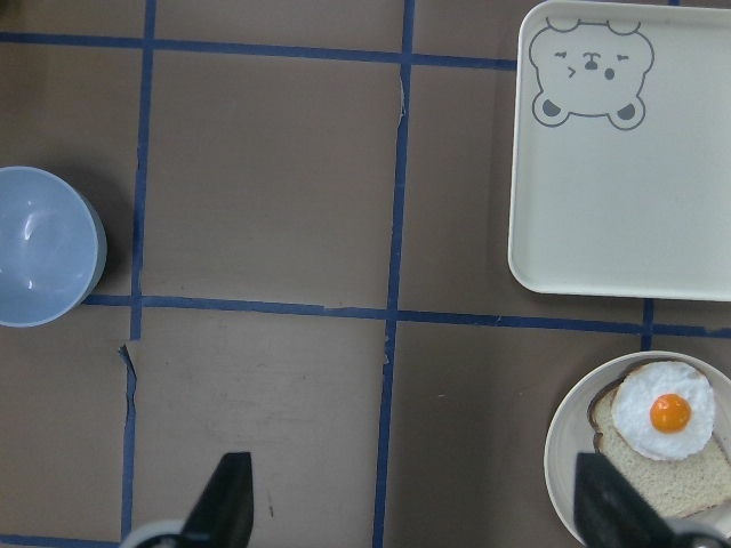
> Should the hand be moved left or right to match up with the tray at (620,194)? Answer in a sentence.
In the photo, the tray at (620,194) is found to the right of the gripper.
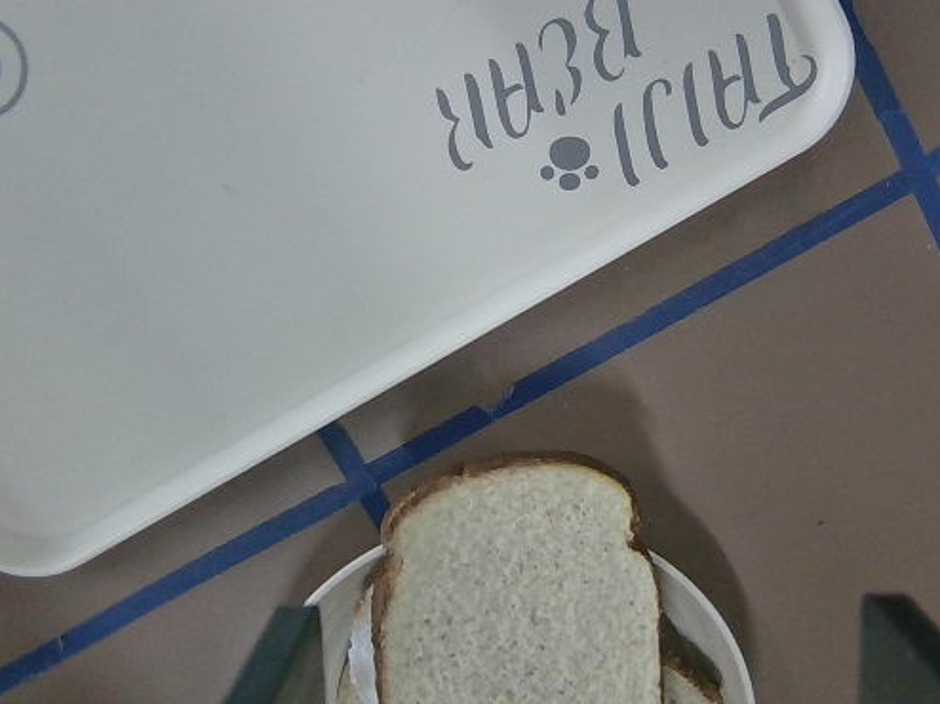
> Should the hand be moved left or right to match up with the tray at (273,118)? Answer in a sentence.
In the photo, the tray at (273,118) is found to the left of the gripper.
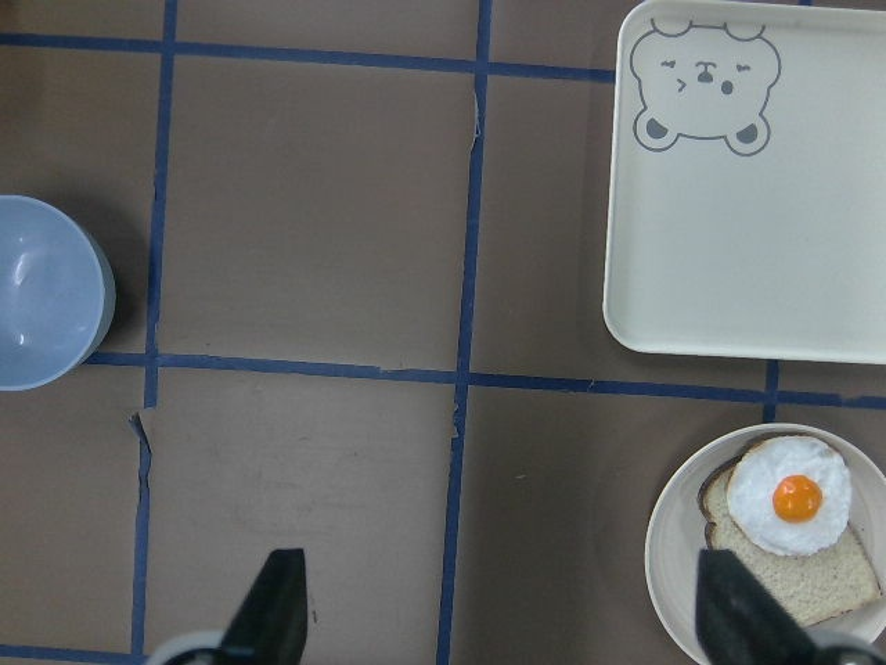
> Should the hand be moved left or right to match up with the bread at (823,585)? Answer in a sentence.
In the photo, the bread at (823,585) is found to the right of the gripper.
